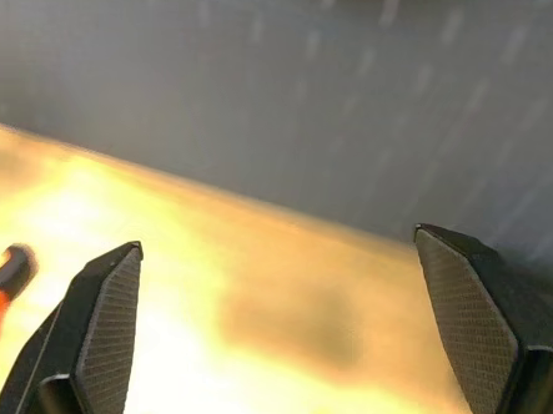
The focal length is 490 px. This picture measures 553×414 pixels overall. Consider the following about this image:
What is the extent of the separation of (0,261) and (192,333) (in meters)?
0.105

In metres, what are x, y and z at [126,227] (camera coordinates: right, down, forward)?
(-0.085, 0.012, 0.275)

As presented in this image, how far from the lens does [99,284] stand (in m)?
0.099

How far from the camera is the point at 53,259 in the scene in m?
0.254

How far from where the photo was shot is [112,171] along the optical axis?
0.295 metres

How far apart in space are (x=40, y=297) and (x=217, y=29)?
0.157 meters

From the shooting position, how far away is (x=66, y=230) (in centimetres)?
26.6

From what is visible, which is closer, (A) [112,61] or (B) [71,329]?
(B) [71,329]

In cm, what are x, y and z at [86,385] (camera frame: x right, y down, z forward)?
(-3.2, 3.0, 8.1)

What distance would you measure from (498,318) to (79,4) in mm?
219

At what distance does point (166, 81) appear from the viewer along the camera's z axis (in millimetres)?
245

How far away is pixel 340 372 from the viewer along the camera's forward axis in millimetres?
250

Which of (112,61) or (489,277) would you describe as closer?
(489,277)

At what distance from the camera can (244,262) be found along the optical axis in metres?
0.279

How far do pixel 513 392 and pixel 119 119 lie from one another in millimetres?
241

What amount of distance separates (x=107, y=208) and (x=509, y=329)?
0.239 m

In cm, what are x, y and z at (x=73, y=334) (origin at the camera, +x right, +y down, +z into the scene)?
(-3.6, 2.3, 8.5)

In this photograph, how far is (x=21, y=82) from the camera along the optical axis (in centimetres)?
26.7

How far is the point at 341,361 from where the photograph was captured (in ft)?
0.834

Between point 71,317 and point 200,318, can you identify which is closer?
point 71,317

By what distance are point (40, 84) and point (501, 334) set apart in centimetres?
26.1
